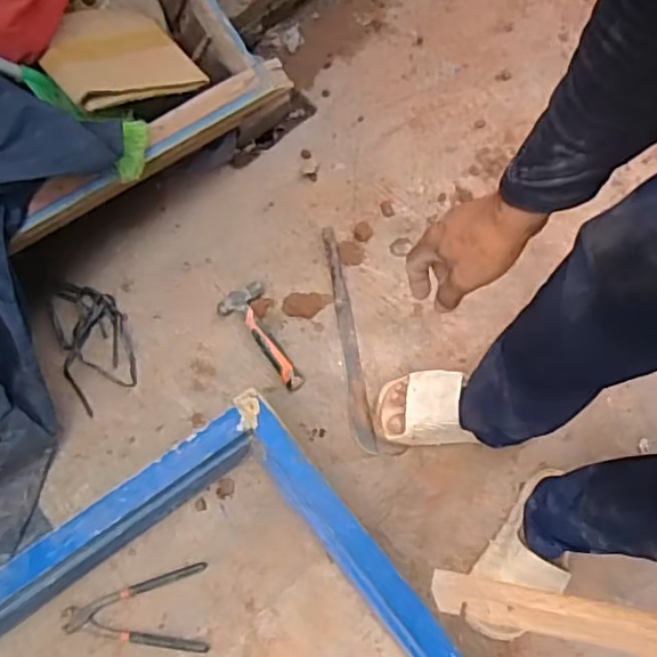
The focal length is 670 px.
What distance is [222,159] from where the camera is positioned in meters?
1.305

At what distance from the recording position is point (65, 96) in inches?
39.93

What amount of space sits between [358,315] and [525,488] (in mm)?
414

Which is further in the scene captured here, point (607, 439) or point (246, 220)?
point (246, 220)

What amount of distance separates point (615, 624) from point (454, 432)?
63.2 centimetres

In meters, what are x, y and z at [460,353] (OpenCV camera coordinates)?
(0.239, 0.045, 1.212)

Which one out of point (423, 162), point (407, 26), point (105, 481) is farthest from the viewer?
point (407, 26)

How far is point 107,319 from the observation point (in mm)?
1172

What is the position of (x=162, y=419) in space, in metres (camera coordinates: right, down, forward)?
(-0.282, 0.154, 1.126)

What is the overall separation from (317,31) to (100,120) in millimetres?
647

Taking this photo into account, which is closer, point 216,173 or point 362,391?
point 362,391

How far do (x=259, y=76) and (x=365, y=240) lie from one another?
35.3cm

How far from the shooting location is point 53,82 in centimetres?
102.5

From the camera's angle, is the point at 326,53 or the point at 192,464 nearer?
the point at 192,464

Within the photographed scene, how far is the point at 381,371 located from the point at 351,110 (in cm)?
58.2

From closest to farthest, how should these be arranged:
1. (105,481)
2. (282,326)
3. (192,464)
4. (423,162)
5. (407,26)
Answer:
(192,464) < (105,481) < (282,326) < (423,162) < (407,26)

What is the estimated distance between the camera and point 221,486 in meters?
1.098

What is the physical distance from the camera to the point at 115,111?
1030 millimetres

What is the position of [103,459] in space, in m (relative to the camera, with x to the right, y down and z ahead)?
(-0.371, 0.215, 1.088)

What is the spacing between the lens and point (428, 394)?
1098 millimetres

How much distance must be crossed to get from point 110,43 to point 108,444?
0.642 m

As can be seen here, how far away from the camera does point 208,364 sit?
1.163 metres

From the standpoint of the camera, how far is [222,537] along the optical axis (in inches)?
41.95
